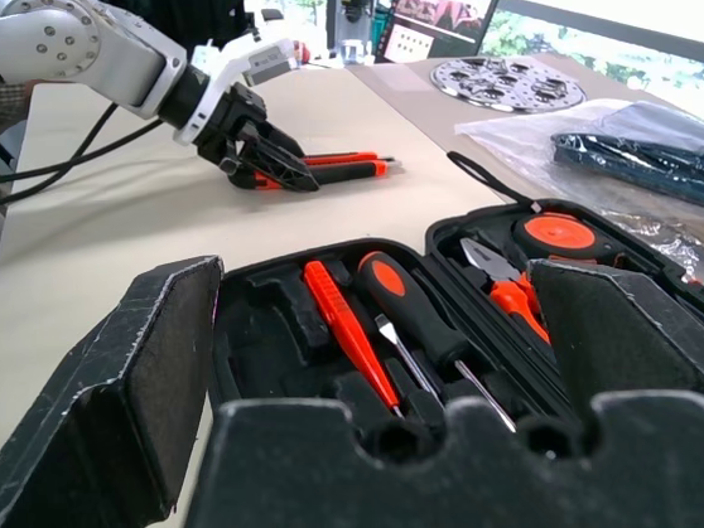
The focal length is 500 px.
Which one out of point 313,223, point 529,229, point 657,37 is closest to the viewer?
point 529,229

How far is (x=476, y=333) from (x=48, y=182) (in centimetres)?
35.4

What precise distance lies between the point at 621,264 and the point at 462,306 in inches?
4.89

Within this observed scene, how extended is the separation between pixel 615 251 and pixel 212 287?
30.6 centimetres

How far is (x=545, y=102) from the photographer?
634 millimetres

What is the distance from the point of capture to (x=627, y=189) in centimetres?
42.8

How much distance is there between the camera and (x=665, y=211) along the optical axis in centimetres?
39.9

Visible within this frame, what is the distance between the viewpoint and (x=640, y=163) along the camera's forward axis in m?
0.42

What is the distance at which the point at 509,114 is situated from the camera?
1.992 feet

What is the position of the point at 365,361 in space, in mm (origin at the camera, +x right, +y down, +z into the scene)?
(7, 49, 254)

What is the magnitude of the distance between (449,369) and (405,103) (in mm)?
438

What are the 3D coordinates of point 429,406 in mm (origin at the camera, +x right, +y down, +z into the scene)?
(36, 67, 235)

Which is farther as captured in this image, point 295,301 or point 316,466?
point 295,301

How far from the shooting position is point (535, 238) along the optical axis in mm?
334

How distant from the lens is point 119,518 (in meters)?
0.06

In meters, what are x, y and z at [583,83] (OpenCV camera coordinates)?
(0.329, -0.257, 0.707)

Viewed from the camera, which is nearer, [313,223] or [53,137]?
[313,223]

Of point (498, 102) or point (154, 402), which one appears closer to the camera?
point (154, 402)

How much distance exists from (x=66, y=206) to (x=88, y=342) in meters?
0.38

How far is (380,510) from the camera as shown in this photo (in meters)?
0.04

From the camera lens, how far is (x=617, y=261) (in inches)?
12.80

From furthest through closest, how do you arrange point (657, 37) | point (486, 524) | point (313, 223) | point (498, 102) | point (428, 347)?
point (657, 37), point (498, 102), point (313, 223), point (428, 347), point (486, 524)
